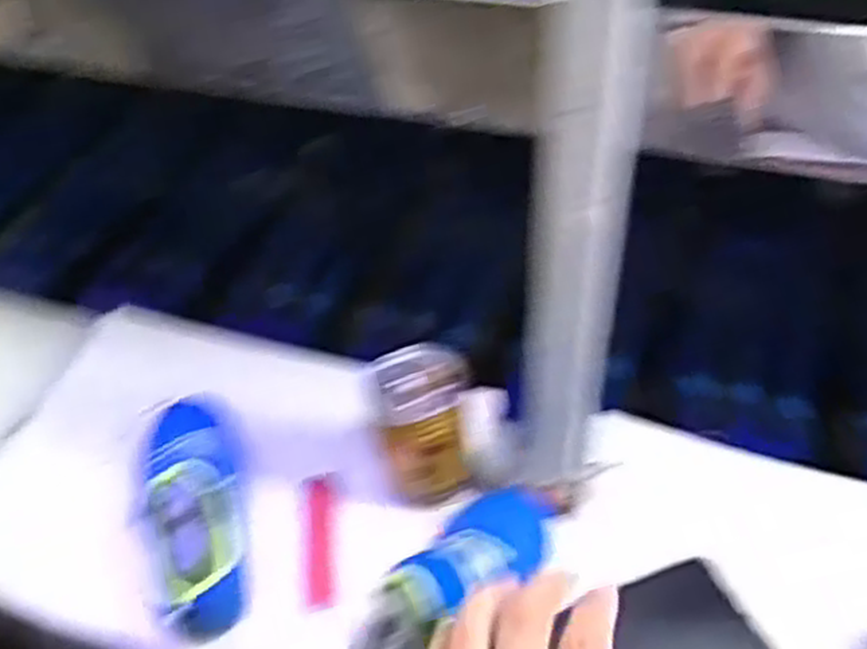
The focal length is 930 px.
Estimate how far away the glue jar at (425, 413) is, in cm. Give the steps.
Opposite edges: (418, 343), (420, 506)
True size across the view ≈ 10.7 cm
Size in pixels = √((420 − 418)² + (506 − 343)²) = 163 px
Depth = focal length × true size / size in pixels = 930 × 10.7 / 163 = 61.0 cm
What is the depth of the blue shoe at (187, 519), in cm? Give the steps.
Opposite edges: (191, 397), (197, 642)
True size across the view ≈ 15.4 cm
Size in pixels = √((197 − 191)² + (642 − 397)²) = 245 px
Depth = focal length × true size / size in pixels = 930 × 15.4 / 245 = 58.5 cm
